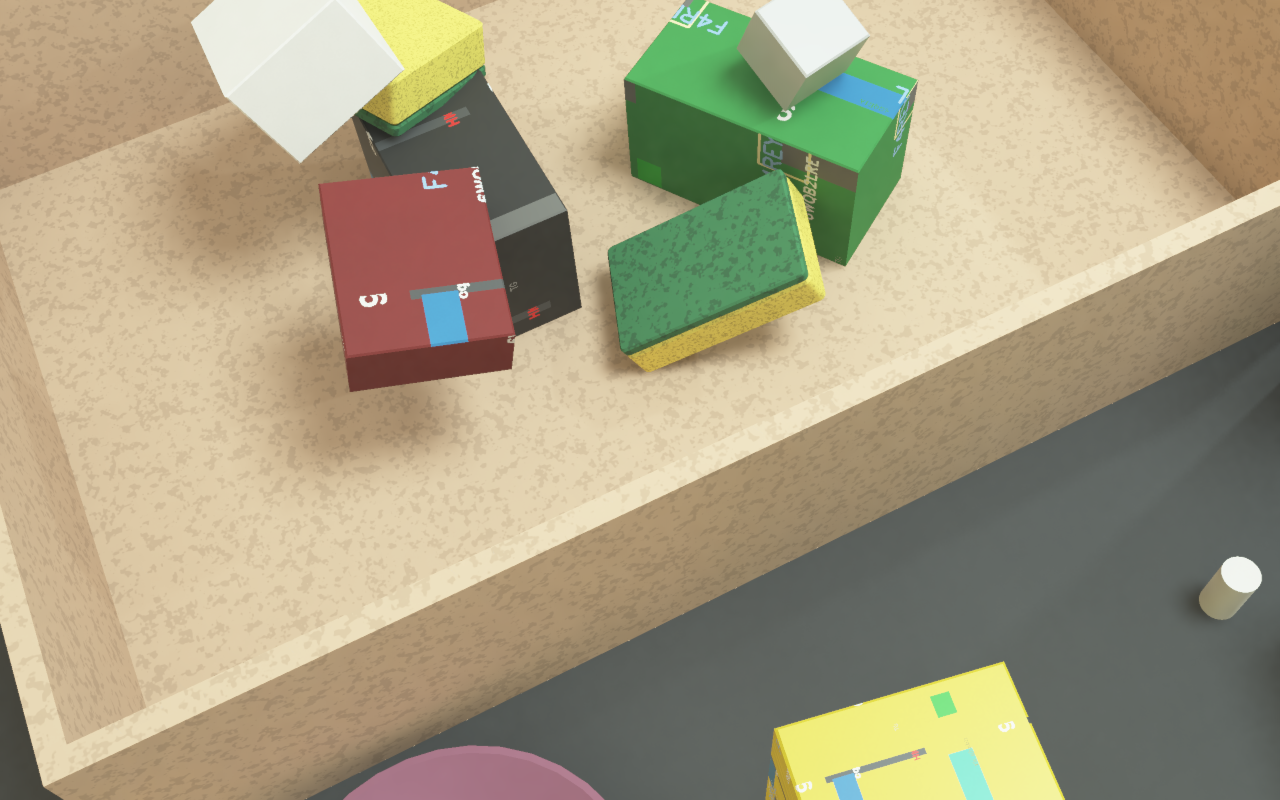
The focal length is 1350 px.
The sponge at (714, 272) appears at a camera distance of 62.5 cm.
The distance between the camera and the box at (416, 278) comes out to 55.5 cm.
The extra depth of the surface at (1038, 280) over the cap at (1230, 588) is 11.6 cm.
